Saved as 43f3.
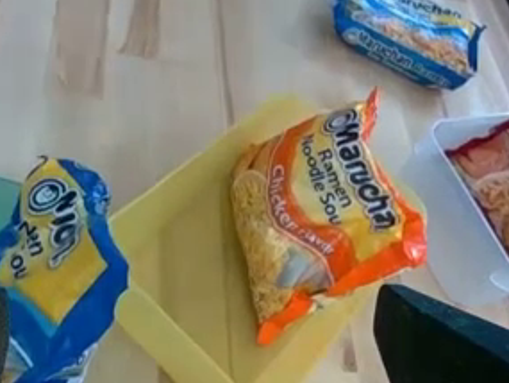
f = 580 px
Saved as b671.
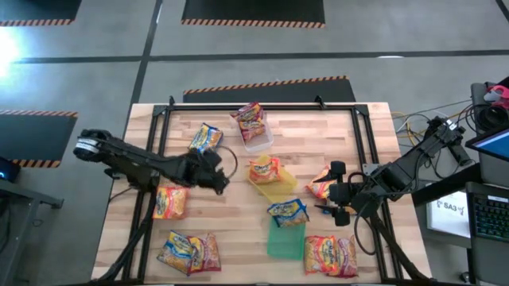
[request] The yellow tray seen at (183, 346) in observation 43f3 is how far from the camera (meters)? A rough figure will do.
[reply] 0.31 m.
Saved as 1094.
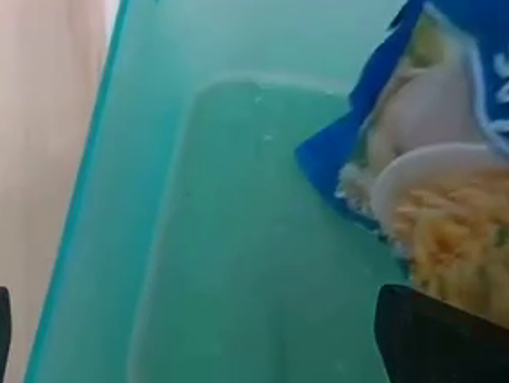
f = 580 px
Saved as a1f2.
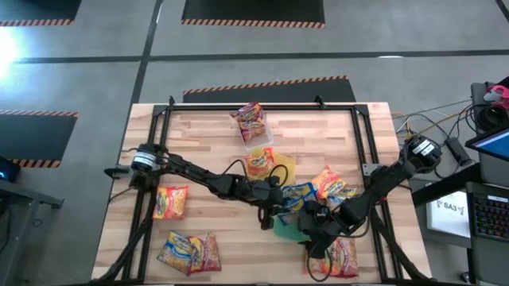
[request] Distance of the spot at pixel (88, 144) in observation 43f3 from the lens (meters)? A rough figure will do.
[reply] 0.39 m.
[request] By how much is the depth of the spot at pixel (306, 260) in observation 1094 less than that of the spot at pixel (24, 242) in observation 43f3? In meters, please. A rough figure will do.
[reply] 0.04 m.
